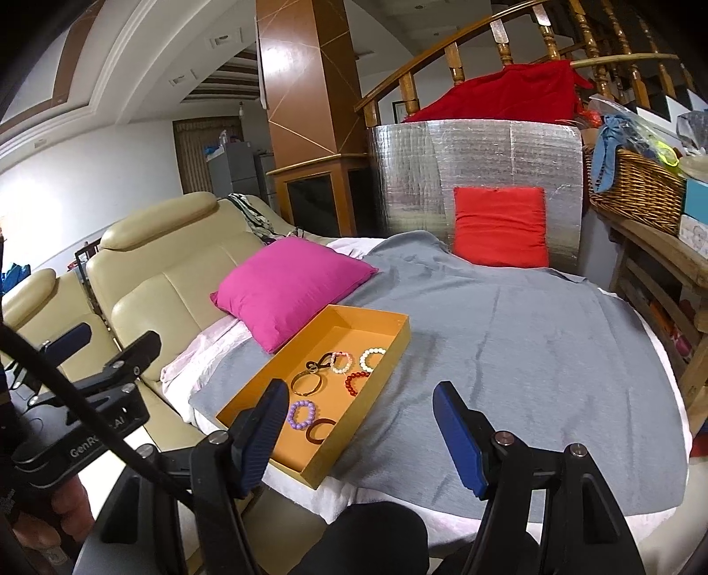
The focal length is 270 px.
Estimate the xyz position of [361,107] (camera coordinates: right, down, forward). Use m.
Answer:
(0.016, -1.051, 1.114)

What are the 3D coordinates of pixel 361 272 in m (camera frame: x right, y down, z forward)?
(0.010, -0.115, 0.795)

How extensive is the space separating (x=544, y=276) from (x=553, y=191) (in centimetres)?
46.7

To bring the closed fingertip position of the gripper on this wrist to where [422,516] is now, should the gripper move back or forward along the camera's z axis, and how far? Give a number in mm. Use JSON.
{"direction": "forward", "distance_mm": 153}

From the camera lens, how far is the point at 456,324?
1.976ft

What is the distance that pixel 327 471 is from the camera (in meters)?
0.34

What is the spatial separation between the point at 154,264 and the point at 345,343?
732 mm

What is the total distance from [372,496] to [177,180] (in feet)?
16.06

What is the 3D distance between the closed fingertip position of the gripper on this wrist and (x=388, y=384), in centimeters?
36.2

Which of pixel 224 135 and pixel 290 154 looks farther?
pixel 224 135

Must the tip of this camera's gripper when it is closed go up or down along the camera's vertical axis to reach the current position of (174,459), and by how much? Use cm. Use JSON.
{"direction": "down", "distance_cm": 1.9}

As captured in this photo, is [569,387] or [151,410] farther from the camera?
[151,410]

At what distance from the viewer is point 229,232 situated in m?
1.02

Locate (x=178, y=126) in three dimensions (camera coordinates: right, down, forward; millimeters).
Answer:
(-3042, -3121, 3032)

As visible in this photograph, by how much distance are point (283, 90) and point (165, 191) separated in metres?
3.60

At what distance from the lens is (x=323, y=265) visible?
755 millimetres

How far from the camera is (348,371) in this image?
1.696 feet

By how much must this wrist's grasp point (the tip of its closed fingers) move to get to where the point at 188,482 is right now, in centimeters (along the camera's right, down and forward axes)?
(-6.2, 2.5, -6.1)

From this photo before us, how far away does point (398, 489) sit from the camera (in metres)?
0.31

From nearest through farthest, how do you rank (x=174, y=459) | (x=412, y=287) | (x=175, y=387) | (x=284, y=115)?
1. (x=174, y=459)
2. (x=175, y=387)
3. (x=412, y=287)
4. (x=284, y=115)

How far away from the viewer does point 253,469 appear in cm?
8.2

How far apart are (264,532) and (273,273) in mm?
769

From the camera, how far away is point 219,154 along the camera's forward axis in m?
3.49

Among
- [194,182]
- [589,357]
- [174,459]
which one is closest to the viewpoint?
[174,459]

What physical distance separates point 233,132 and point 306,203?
455.2 centimetres

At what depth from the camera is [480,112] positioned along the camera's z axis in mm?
857
